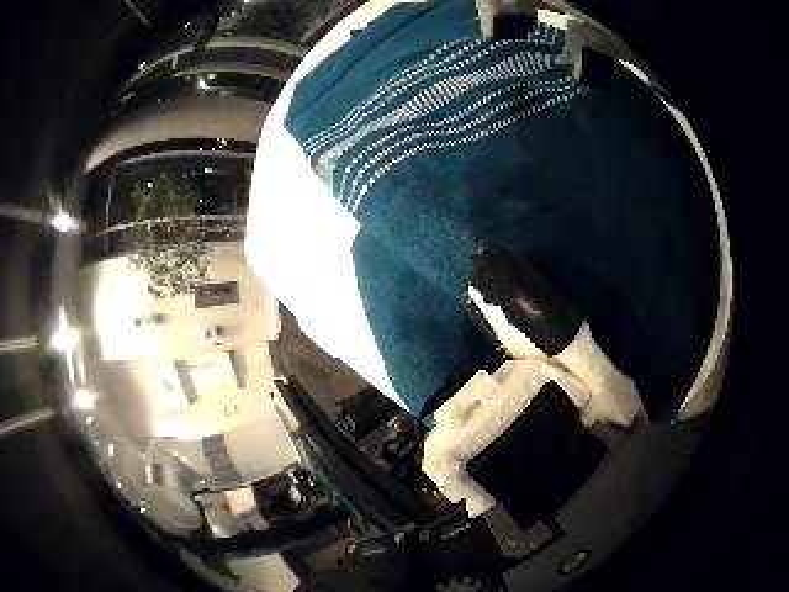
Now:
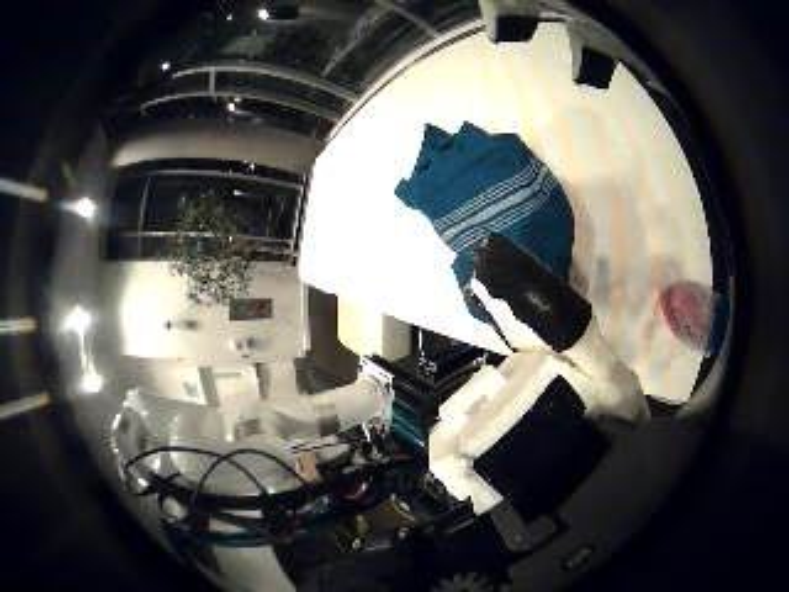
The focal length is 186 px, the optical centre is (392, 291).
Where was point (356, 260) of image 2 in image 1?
[273, 238]
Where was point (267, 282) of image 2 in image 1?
[231, 263]
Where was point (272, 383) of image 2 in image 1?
[248, 370]
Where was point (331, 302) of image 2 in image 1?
hidden
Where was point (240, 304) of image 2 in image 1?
[204, 291]
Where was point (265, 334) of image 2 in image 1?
[233, 319]
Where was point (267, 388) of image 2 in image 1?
[243, 376]
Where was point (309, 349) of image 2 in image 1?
[279, 331]
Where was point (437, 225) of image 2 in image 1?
[309, 149]
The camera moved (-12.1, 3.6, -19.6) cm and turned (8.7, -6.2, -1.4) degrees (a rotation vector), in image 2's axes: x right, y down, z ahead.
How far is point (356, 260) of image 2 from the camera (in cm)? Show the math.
Same point in image 1: (273, 238)
Lens distortion: too large to triangulate
Estimated depth ≈ 65.5 cm
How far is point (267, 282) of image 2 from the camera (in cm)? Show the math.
Same point in image 1: (231, 263)
Lens distortion: too large to triangulate
Estimated depth ≈ 270.2 cm
